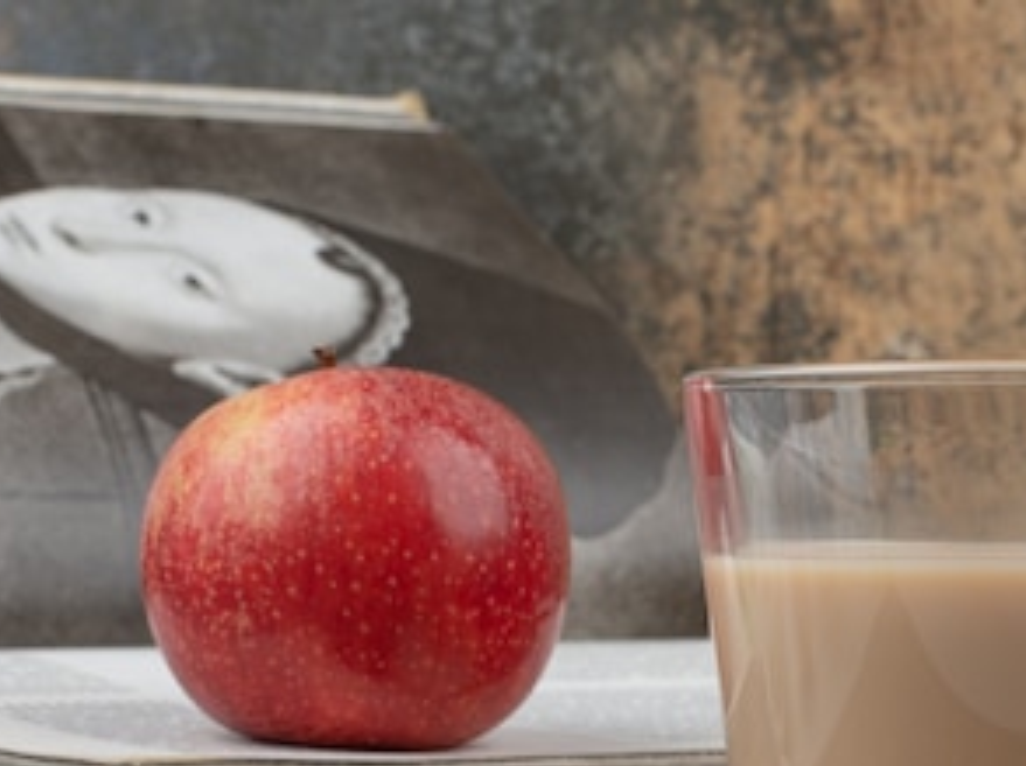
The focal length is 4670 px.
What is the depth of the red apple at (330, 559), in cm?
71.3
